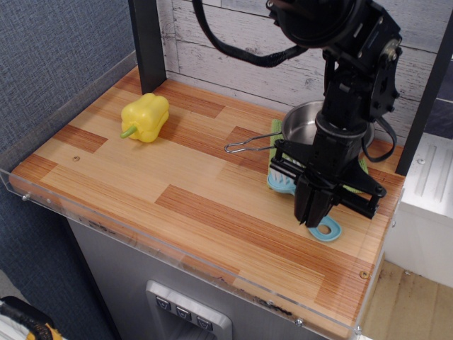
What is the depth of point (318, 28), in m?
0.226
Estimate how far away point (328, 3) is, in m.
0.221
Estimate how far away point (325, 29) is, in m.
0.225
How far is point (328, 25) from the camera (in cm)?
22.4
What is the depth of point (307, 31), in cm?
23.1
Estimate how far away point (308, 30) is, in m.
0.231
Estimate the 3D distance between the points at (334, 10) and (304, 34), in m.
0.019
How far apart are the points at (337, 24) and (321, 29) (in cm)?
0.8
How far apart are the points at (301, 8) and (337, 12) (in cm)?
2.6
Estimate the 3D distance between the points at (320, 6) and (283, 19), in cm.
2.8
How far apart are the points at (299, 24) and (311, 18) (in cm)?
1.8
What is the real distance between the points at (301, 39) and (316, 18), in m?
0.020
